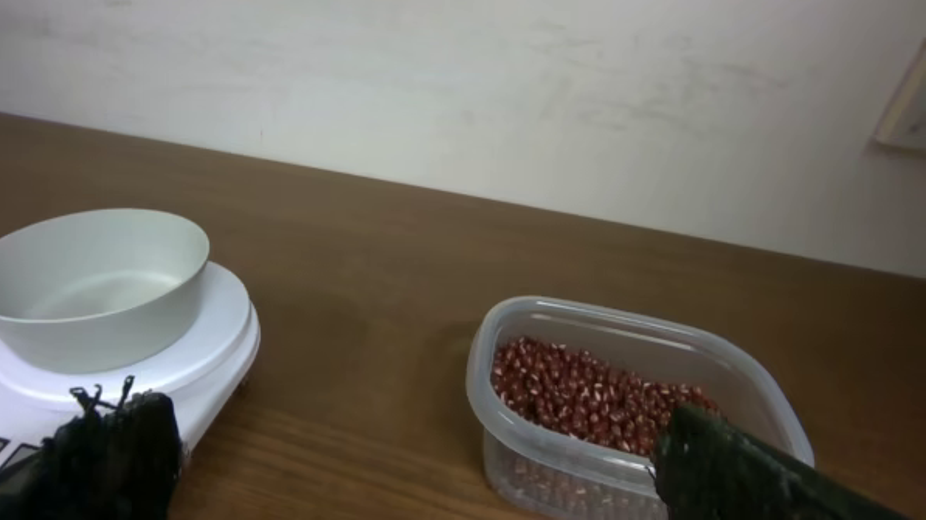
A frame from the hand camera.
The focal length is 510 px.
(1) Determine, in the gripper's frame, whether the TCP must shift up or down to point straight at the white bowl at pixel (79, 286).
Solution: Down.
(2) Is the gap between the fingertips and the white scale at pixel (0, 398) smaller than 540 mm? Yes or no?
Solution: Yes.
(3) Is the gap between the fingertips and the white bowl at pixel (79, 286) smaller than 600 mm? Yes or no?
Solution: Yes.
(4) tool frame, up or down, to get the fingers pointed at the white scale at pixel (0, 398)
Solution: Down.
